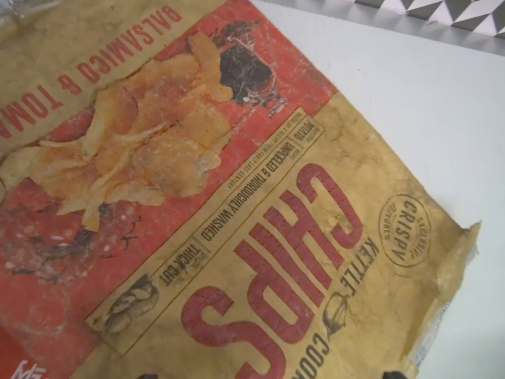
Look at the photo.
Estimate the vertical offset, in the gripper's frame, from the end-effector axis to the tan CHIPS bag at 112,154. up: 45 mm
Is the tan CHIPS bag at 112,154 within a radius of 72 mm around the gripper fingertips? no
